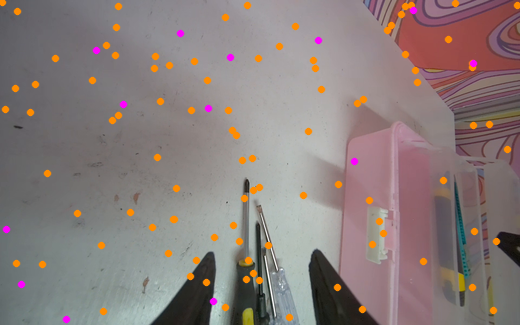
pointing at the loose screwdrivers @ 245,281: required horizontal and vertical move Left: 1.3 centimeters / down: 8.3 centimeters
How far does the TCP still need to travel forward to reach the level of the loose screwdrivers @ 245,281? 4.3 centimeters
